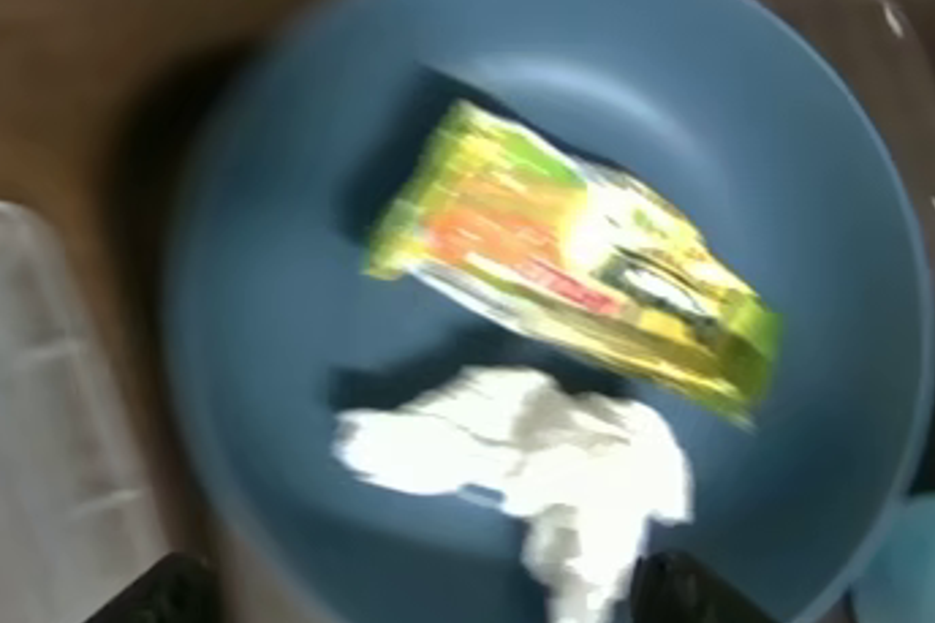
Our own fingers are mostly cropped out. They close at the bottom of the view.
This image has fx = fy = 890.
The TCP must translate sideways to align with the white tissue at 580,455, by 1.7 inches right.
The axial distance from the jaws to the dark blue plate at 561,23 is 8.0 inches.
Compared with the fingertips, the dark blue plate at 561,23 sits off to the side by 1.7 inches right.
The approach depth from the fingertips to the white tissue at 580,455 is about 4.8 inches.
Seen from the hand camera, aiming at the dark blue plate at 561,23 calls for a shift up.
